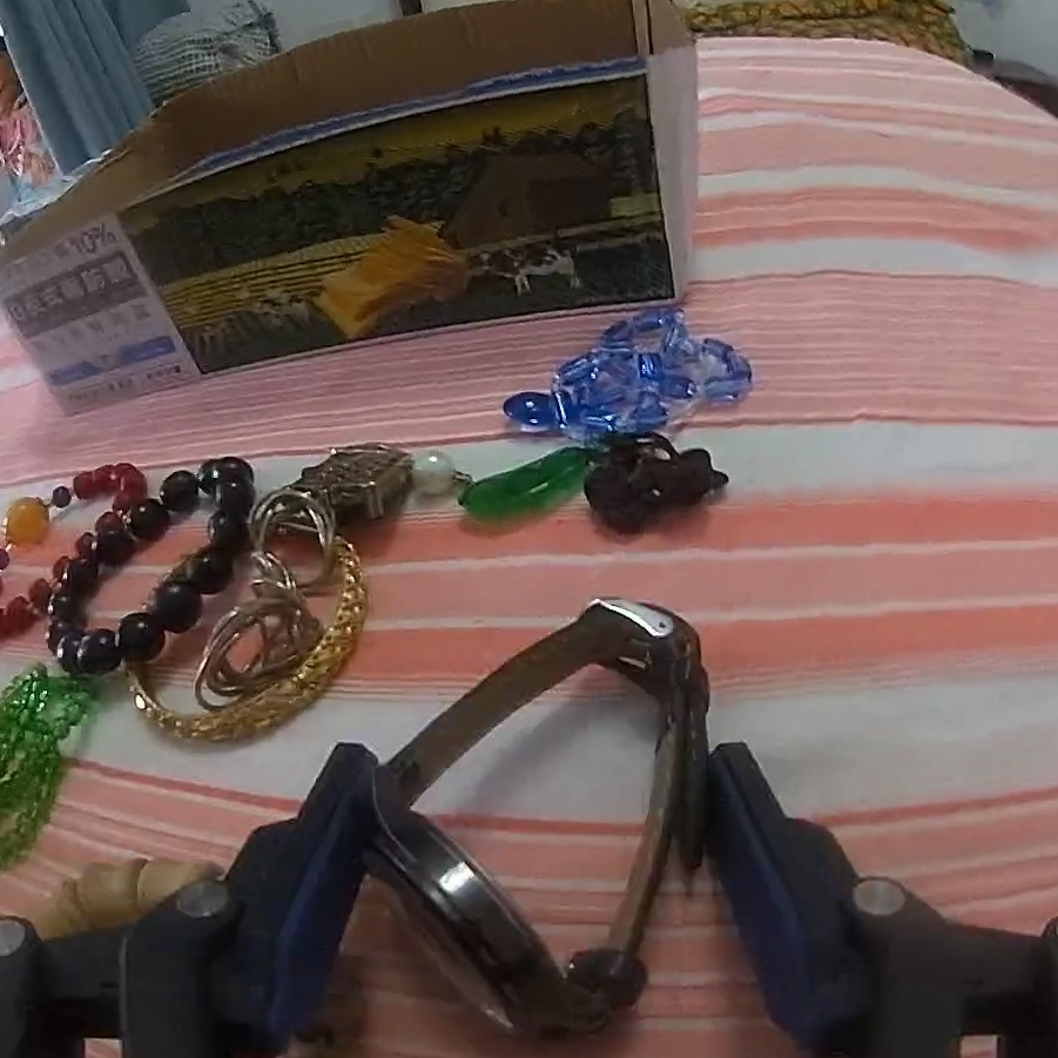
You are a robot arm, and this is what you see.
depth reading for the green pendant - 17.7 centimeters
the dark carved charm width across - 3.0 centimeters
sensor-to-dark carved charm distance - 16.5 centimeters
the dark wristwatch depth value - 12.6 centimeters
camera range to the box - 20.9 centimeters
